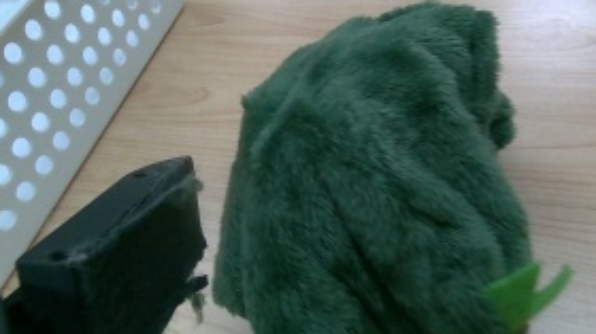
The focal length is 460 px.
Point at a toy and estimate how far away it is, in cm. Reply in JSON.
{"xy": [384, 205], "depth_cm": 12.3}
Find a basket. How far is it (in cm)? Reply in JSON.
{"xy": [11, 88], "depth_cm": 20.0}
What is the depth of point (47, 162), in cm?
22.7
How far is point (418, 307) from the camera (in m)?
0.121
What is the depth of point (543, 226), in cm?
19.8
